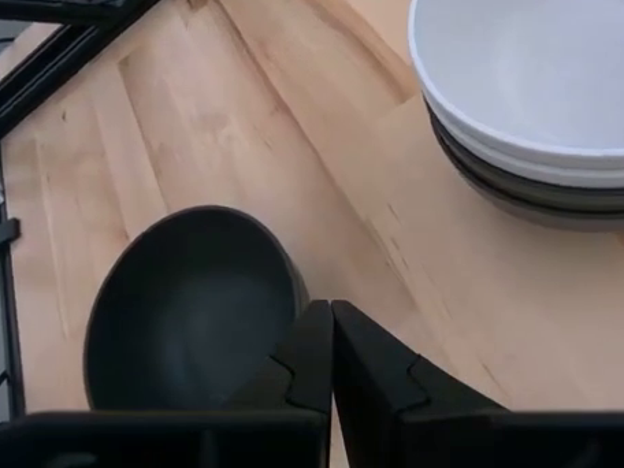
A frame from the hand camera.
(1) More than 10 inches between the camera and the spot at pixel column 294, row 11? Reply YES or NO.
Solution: YES
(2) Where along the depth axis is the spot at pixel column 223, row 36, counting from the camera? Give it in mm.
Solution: 445 millimetres
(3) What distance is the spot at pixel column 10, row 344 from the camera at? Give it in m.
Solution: 0.408 metres
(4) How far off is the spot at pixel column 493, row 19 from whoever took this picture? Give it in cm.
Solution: 22.3 centimetres
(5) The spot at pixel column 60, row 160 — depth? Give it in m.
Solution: 0.483 metres
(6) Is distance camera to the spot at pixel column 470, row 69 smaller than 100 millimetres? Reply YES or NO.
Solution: NO
